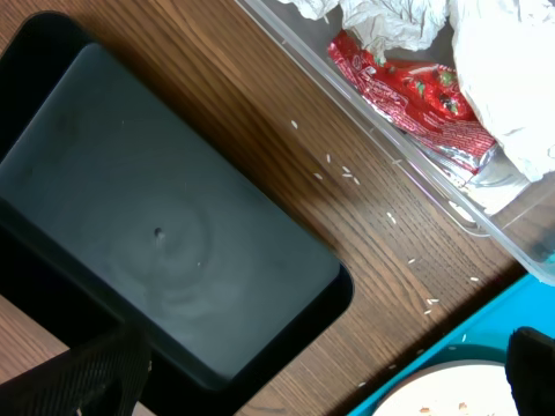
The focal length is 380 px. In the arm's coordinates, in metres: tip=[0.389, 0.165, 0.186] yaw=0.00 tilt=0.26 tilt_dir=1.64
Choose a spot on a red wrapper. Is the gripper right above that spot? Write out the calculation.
Red wrapper: pixel (409, 90)
Spot straight below the gripper: (333, 204)
Gap right in the picture ≈ 0.047 m
Gap up in the picture ≈ 0.079 m
Picture right, in the arm's axes = (cos(yaw), sin(yaw)) = (cos(0.00), sin(0.00)) = (1.000, 0.000)
Picture up, in the arm's axes = (-sin(yaw), cos(yaw)) = (0.000, 1.000)
Move = gap right · picture right + gap up · picture up = 0.047 · (1.000, 0.000) + 0.079 · (0.000, 1.000) = (0.047, 0.079) m
Target = tip + move = (0.389, 0.165) + (0.047, 0.079) = (0.436, 0.244) m
Distance to move = √(0.047² + 0.079²) = 0.092 m
Lined up (within 0.02 m)? 0.092 ≥ 0.02, so no
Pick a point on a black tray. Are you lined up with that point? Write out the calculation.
Black tray: pixel (39, 276)
Spot straight below the gripper: (333, 204)
Gap right in the picture ≈ -0.233 m
Gap up in the picture ≈ -0.060 m
Picture right, in the arm's axes = (cos(yaw), sin(yaw)) = (cos(0.00), sin(0.00)) = (1.000, 0.000)
Picture up, in the arm's axes = (-sin(yaw), cos(yaw)) = (0.000, 1.000)
Move = gap right · picture right + gap up · picture up = -0.233 · (1.000, 0.000) + (-0.060) · (0.000, 1.000) = (-0.233, -0.060) m
Target = tip + move = (0.389, 0.165) + (-0.233, -0.060) = (0.156, 0.105) m
Distance to move = √((-0.233)² + (-0.060)²) = 0.241 m
Lined up (within 0.02 m)? 0.241 ≥ 0.02, so no
